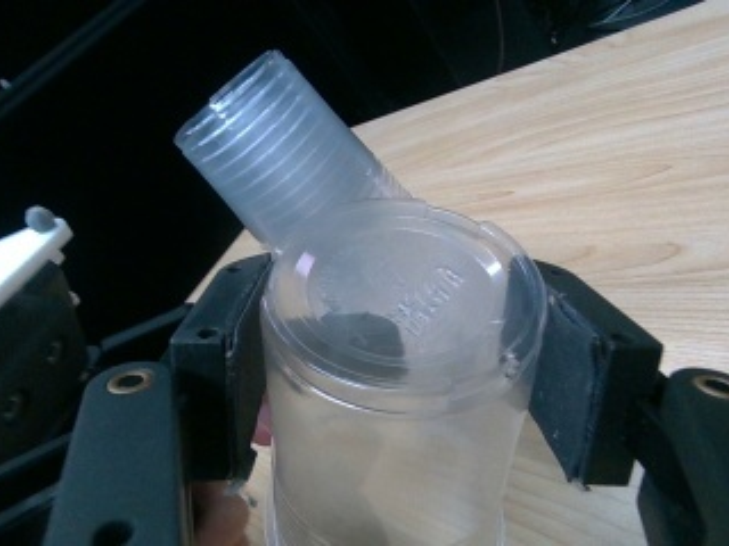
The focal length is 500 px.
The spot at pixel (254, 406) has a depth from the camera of 9 cm.
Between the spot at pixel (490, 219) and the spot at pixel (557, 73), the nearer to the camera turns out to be the spot at pixel (490, 219).
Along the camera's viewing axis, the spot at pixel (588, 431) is 8 cm out.
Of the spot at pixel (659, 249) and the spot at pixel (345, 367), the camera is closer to the spot at pixel (345, 367).
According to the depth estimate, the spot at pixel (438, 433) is 9 cm from the camera.
